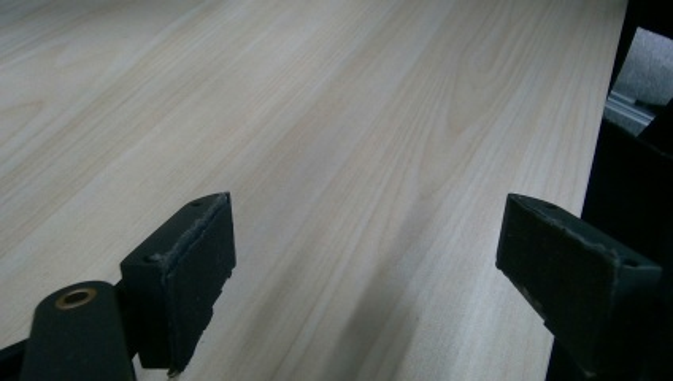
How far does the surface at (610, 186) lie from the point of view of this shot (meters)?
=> 0.233
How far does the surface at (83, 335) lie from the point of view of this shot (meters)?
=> 0.051
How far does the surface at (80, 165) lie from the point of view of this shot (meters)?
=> 0.142
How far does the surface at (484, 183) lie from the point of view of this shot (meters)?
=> 0.161
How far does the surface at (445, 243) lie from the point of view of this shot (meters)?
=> 0.145
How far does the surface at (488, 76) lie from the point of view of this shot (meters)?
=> 0.195
